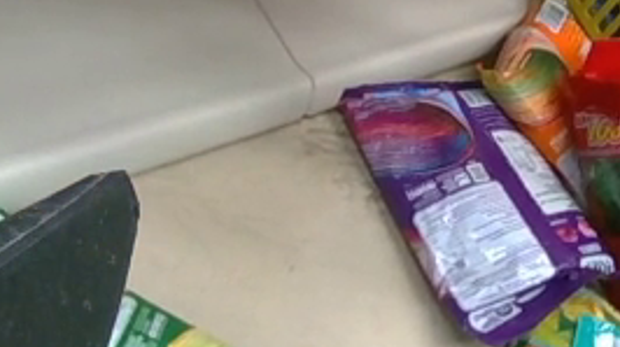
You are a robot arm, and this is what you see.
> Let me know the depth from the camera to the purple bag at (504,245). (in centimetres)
Roughly 48.6 cm.
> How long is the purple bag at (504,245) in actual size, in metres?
Roughly 0.153 m.
